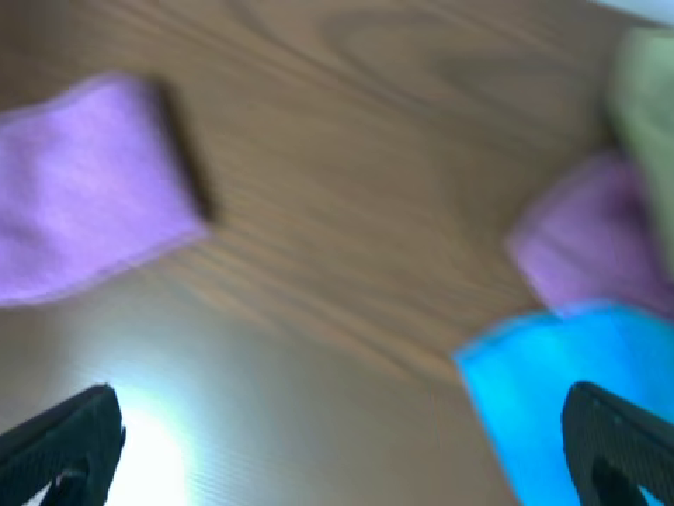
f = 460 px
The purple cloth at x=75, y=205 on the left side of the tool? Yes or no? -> yes
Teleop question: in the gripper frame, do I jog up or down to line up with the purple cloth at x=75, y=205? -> down
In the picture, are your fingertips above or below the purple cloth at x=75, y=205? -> below
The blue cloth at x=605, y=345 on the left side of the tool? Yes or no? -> no
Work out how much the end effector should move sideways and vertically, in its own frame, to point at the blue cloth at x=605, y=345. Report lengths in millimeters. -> 197 millimeters to the right; 128 millimeters down
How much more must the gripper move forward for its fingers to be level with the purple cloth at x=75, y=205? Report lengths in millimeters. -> 226 millimeters
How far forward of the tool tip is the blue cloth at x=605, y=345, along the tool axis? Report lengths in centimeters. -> 20.1 centimeters
